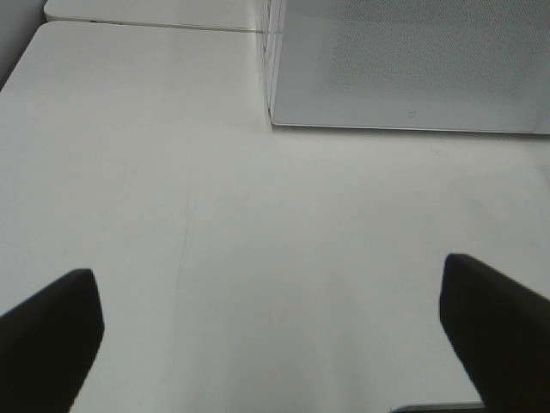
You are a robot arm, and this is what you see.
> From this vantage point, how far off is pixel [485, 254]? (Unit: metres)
0.43
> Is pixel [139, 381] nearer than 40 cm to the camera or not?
Yes.
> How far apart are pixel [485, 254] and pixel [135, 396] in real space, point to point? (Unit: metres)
0.35
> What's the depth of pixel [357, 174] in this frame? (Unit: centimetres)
49
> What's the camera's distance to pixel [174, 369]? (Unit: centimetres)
33
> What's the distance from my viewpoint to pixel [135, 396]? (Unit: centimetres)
32
